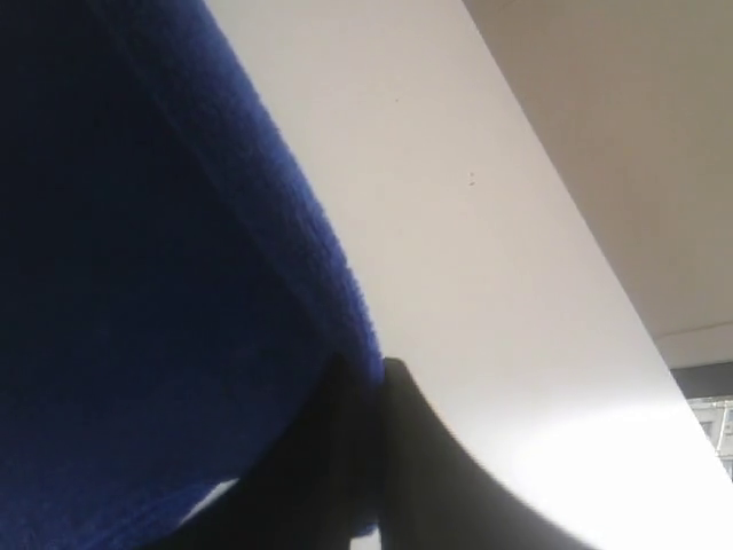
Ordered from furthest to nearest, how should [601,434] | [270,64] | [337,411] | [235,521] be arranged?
[601,434] > [270,64] > [337,411] > [235,521]

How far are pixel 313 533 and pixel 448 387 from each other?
0.204m

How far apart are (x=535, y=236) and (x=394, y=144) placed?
119mm

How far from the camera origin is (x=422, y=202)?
0.287m

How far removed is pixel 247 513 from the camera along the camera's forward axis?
0.064 meters

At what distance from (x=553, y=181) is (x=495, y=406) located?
180mm

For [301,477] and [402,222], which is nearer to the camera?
[301,477]

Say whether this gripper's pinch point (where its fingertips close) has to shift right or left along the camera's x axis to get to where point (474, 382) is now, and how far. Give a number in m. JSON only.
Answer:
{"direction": "right", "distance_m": 0.053}

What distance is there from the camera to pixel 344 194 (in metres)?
0.252

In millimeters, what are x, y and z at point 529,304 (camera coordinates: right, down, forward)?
(94, 31, 323)

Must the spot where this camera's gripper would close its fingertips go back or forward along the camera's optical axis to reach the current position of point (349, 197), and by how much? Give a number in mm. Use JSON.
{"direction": "forward", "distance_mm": 134}

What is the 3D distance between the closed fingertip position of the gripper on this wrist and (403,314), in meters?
0.134

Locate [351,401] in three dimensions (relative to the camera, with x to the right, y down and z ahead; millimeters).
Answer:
(-2, 25, 95)

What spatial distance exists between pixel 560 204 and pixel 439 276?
0.151 meters

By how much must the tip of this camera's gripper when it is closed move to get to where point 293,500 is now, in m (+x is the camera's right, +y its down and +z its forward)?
(-0.008, -0.002, -0.053)

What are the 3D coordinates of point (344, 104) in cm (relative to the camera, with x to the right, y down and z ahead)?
(-1.0, -7.0, 27.1)

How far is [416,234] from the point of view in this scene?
0.276 m

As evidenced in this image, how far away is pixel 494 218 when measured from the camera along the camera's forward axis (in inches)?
12.86

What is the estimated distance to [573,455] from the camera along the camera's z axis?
0.305 meters

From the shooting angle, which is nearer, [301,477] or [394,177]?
[301,477]

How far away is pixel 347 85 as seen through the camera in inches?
10.88

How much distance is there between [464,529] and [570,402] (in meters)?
0.283

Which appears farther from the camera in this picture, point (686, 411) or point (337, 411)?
point (686, 411)

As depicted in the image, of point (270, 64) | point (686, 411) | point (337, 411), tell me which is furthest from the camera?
point (686, 411)

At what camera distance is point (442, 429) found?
88 millimetres

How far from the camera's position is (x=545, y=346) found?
32.0 centimetres

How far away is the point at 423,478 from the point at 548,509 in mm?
239
